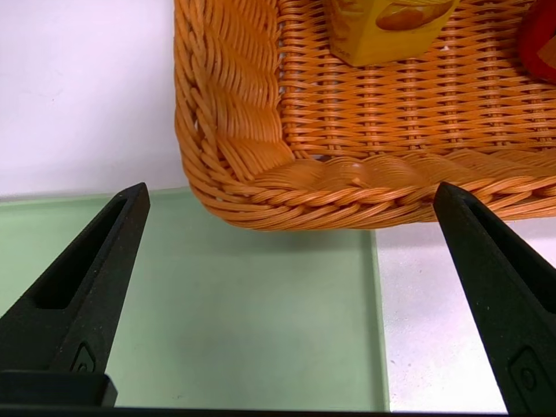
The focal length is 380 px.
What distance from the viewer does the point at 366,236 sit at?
0.223 meters

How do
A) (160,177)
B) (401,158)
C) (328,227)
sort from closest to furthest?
(328,227) → (401,158) → (160,177)

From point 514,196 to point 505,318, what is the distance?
0.063m

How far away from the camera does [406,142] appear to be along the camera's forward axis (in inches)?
8.41

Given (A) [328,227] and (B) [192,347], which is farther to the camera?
(B) [192,347]

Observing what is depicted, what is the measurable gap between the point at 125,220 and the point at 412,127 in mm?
170

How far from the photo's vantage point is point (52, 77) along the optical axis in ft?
0.848

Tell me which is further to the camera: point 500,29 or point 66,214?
point 66,214

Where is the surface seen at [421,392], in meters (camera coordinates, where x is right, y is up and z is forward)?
(0.080, -0.103, 0.212)

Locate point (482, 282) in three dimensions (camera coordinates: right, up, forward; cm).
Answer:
(5.2, -1.9, 9.9)

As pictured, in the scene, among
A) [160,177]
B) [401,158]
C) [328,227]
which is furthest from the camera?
[160,177]

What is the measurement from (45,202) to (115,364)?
11.4 centimetres

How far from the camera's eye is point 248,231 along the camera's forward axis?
22.9cm

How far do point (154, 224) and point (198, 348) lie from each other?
0.263ft

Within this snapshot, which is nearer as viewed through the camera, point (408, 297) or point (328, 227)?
point (328, 227)

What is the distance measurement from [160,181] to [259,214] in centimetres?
12.0

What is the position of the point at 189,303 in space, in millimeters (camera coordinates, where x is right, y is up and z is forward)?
(-54, -58, 225)

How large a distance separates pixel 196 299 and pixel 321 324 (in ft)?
0.248

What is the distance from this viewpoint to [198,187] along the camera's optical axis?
148 mm

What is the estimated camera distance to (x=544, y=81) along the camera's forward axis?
214 mm

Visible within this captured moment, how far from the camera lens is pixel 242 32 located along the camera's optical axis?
0.637 ft

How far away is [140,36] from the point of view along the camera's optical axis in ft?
0.843

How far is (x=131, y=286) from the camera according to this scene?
0.229 meters
